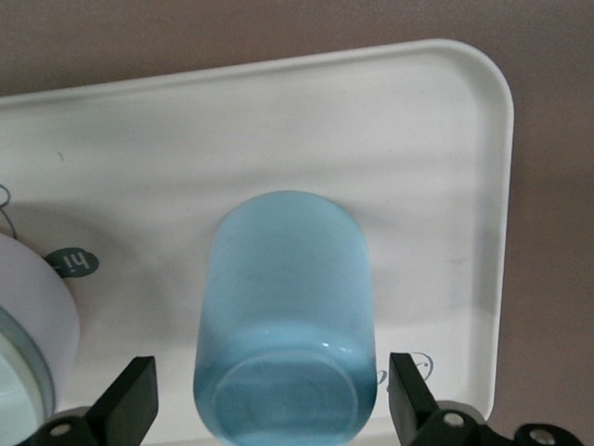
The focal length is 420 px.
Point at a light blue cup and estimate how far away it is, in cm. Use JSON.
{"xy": [283, 324], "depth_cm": 11.9}
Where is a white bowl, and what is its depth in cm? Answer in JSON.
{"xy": [2, 345], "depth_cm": 14.4}
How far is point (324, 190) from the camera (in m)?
0.186
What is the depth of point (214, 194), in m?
0.185
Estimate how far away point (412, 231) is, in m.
0.194
